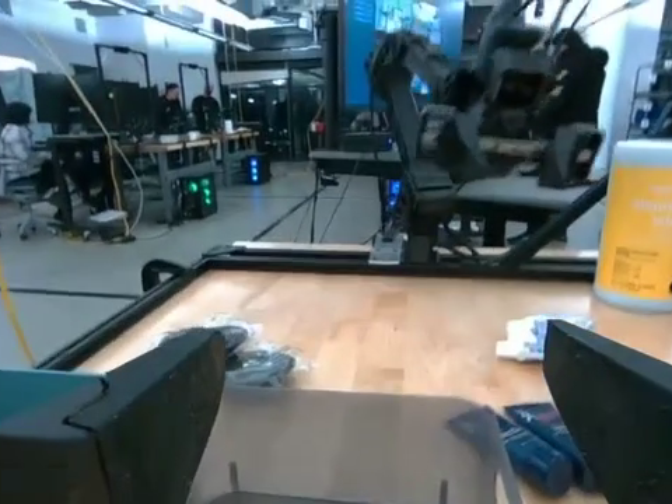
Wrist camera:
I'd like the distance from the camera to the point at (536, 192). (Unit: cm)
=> 104.6 cm
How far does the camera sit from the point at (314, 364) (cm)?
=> 47.8 cm
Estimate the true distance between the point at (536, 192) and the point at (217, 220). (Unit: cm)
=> 405.6 cm
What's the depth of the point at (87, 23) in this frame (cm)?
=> 509.9 cm
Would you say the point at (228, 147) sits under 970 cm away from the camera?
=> yep
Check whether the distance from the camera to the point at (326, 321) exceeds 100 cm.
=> nope
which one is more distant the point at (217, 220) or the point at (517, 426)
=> the point at (217, 220)
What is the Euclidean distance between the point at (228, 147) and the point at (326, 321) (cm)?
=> 555.4 cm
